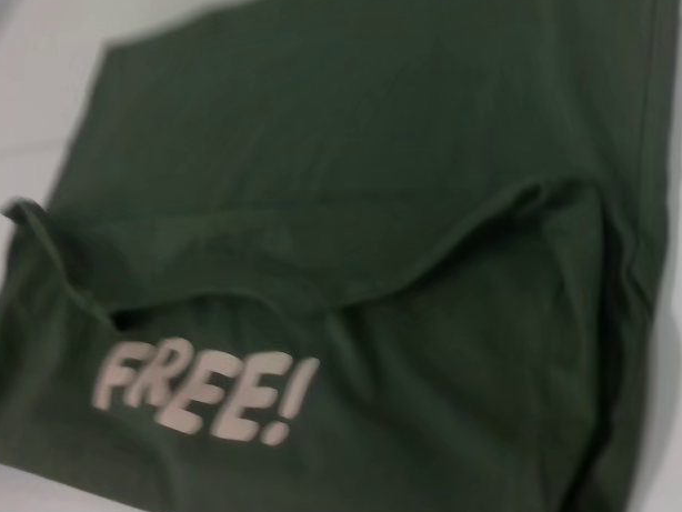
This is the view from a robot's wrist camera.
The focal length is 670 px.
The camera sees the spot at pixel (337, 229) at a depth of 42 cm.
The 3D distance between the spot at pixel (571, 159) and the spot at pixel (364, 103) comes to 16 cm.
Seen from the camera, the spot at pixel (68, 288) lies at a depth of 54 cm.
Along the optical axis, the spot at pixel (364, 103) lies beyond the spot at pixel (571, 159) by 11 cm.
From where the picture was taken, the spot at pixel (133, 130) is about 61 cm away.
